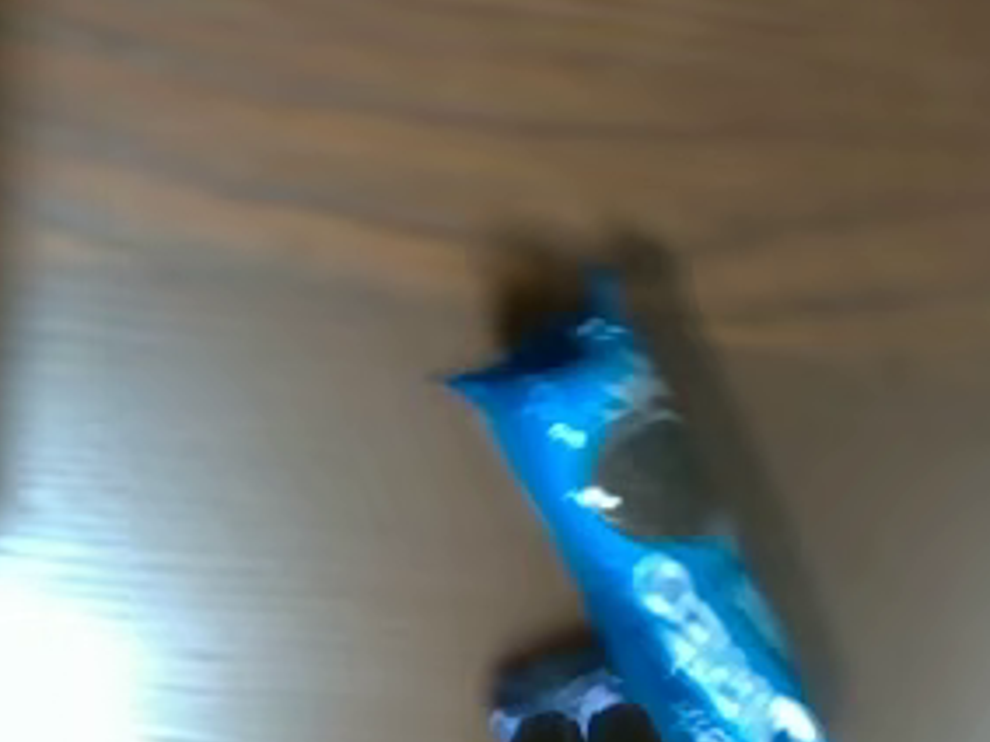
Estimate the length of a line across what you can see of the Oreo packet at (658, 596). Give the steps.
Physical span: about 4.3 cm
Edge pixels: (595, 626), (741, 557)
Apparent span = sqrt((741 - 595)^2 + (626 - 557)^2) = 161 px
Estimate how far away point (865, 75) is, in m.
0.308
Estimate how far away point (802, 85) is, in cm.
30.6
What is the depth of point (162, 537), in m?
0.309
